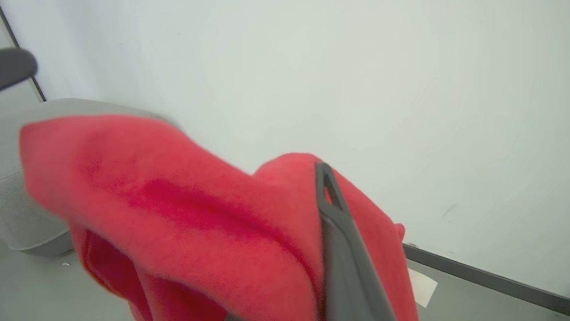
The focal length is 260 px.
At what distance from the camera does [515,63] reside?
0.371 metres

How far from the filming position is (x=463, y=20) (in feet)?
1.284

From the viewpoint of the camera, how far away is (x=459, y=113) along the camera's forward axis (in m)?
0.451

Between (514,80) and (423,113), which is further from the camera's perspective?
(423,113)

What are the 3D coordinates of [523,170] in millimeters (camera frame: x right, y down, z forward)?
(405, 16, 423)

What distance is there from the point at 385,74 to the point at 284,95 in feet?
0.708

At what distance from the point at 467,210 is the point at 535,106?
0.754ft

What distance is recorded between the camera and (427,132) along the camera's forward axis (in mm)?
503

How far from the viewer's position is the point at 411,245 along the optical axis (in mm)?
647

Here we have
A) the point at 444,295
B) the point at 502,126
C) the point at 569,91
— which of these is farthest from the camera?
the point at 444,295

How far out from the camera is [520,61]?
1.201ft

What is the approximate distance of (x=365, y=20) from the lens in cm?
48.4

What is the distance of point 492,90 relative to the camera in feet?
1.330

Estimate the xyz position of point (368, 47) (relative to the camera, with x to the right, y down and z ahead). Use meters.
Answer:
(0.162, -0.221, 0.506)

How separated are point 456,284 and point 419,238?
138 mm

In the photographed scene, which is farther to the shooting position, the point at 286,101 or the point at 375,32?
the point at 286,101

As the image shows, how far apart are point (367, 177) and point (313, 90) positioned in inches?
9.90
